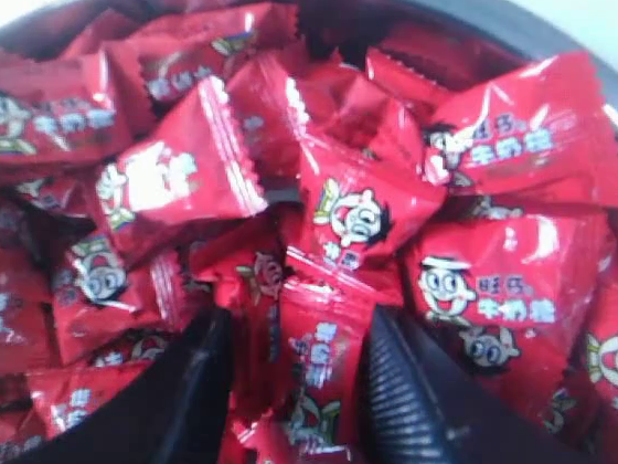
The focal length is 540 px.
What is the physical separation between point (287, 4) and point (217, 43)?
0.017m

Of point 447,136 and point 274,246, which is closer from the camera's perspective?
point 447,136

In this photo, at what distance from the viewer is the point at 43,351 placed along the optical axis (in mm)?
135

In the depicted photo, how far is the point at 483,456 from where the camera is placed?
0.067 m

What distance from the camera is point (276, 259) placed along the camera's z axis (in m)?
0.125

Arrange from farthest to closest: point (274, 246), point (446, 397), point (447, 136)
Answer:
1. point (274, 246)
2. point (447, 136)
3. point (446, 397)

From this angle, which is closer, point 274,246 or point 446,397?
point 446,397

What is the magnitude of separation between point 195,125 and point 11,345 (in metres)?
0.070

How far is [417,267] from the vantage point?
4.47 inches

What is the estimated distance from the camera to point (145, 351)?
0.471ft

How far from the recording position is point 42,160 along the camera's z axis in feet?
0.361

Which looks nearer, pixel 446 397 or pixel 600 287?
pixel 446 397

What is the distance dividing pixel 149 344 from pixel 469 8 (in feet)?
0.362

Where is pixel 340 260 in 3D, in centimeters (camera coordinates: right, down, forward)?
(0.6, 0.6, 11.3)

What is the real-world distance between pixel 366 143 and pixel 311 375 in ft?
0.158

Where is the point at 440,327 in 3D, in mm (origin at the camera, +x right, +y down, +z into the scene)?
(27, 19, 113)

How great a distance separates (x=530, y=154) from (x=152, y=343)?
0.103 metres

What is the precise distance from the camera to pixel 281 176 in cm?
12.1

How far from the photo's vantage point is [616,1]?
0.130 metres

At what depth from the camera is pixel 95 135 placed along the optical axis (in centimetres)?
10.8

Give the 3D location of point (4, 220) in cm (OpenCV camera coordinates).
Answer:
(-6.5, -0.3, 11.6)

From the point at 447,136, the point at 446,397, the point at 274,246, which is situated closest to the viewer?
the point at 446,397
